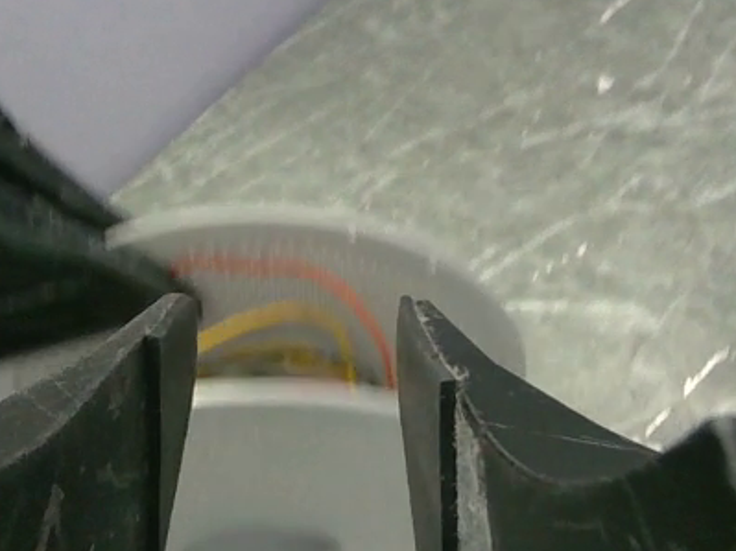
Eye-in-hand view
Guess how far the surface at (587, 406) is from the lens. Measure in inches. 16.7
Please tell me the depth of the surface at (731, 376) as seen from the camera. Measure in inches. 15.8
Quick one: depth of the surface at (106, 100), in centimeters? 70.9
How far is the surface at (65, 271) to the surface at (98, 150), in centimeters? 53.2
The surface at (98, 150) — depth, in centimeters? 72.8
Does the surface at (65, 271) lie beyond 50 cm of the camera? No
